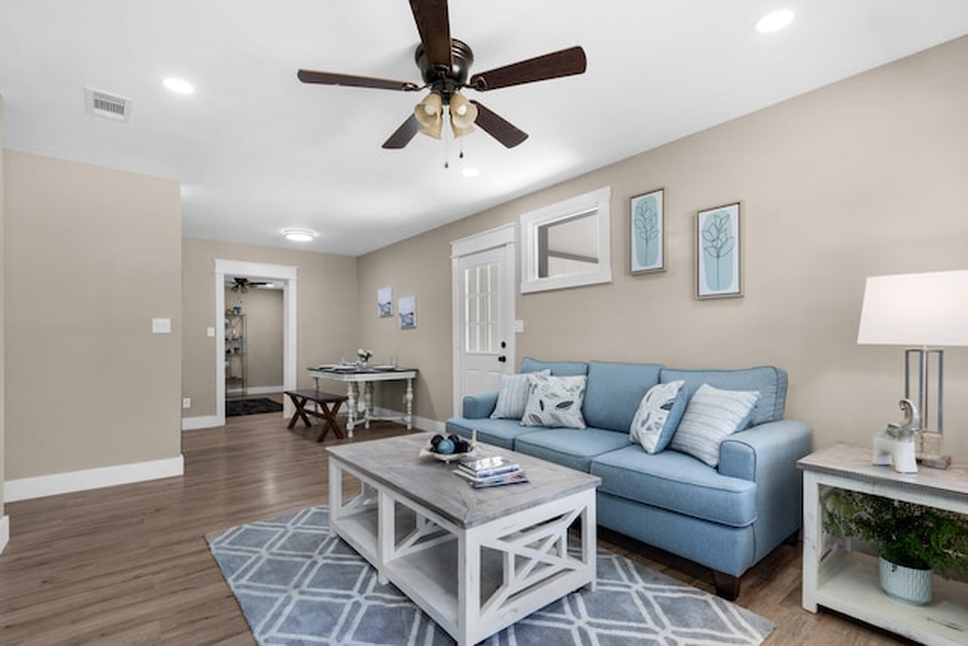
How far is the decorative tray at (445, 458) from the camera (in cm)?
223.6
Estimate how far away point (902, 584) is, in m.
1.764
